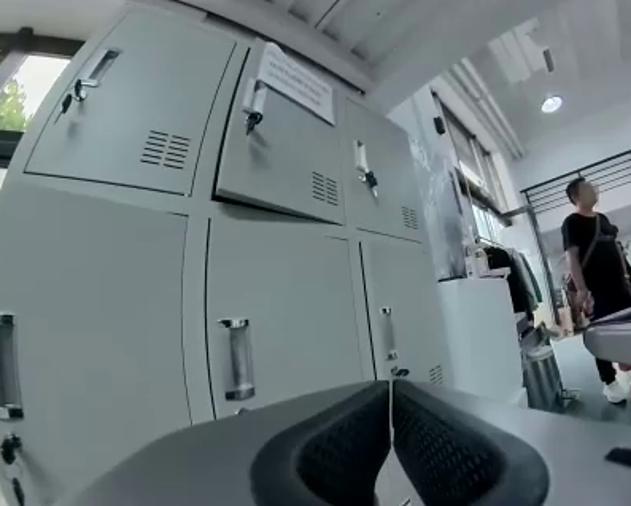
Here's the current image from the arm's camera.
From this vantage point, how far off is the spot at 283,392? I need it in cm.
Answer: 34.3 centimetres
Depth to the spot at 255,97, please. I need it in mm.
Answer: 441 millimetres
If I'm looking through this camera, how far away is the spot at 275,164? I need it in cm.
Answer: 44.5 centimetres
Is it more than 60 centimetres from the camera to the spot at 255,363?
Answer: no
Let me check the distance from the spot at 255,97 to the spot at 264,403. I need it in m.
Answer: 0.521 metres
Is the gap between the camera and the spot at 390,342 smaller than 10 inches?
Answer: no
